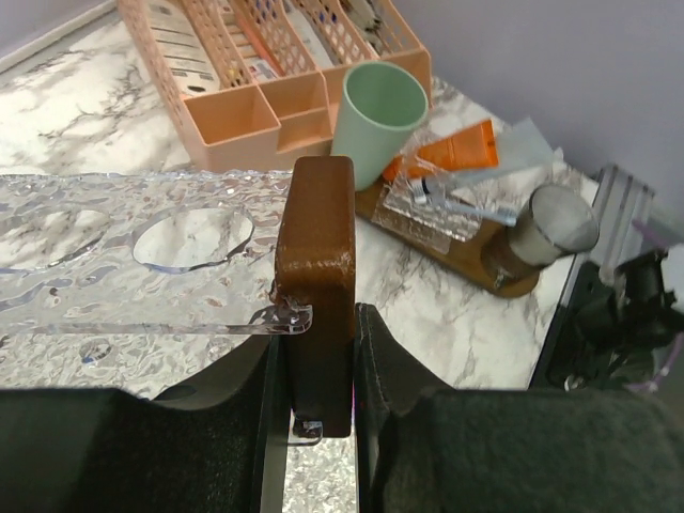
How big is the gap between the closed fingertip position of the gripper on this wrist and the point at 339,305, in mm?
50

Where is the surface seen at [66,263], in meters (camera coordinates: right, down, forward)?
(-0.074, 0.000, 0.110)

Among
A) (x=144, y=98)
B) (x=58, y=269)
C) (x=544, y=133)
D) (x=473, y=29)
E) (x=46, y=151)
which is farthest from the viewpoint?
(x=544, y=133)

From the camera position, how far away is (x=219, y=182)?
0.14 meters

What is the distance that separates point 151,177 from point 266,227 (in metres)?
0.05

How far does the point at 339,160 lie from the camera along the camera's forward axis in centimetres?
13.3

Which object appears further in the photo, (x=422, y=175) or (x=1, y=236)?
(x=422, y=175)

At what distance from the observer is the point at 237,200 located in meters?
0.13

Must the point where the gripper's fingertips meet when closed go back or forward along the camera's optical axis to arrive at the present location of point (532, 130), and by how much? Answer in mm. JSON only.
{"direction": "forward", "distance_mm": 230}

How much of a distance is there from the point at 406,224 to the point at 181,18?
1.356 feet

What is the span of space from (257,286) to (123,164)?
1.484ft

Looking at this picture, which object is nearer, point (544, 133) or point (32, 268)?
point (32, 268)

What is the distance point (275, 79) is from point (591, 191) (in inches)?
20.12

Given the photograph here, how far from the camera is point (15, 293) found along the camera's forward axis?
4.07 inches

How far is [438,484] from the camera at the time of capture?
3.7 cm

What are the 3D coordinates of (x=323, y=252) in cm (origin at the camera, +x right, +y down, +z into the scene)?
(-0.5, -0.2, 9.7)

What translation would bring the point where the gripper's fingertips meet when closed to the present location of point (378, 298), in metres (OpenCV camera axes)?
(0.045, 0.024, 0.337)

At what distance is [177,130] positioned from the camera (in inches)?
19.70

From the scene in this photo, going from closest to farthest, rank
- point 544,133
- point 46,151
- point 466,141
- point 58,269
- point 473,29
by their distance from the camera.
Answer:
point 58,269 → point 466,141 → point 46,151 → point 473,29 → point 544,133

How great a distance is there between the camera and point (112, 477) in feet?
0.12

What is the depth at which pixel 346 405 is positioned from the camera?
0.12 meters

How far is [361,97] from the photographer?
44.9cm

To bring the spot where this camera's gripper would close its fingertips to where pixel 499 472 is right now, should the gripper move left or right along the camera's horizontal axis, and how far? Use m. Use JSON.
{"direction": "right", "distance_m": 0.018}

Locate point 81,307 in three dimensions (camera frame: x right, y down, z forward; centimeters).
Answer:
(-6.4, 1.1, 10.0)

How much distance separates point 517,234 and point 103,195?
405mm

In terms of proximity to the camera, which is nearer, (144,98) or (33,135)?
(33,135)

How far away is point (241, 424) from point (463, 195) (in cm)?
42.3
